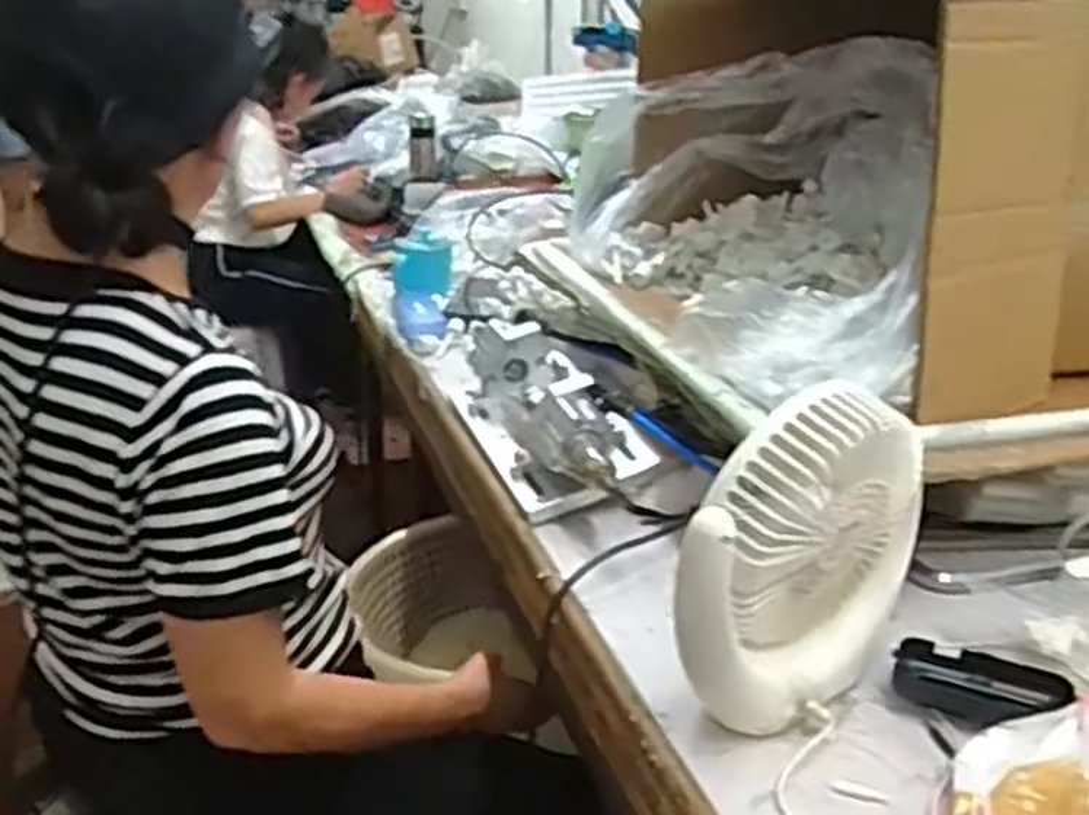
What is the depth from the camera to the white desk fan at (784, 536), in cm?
64.9
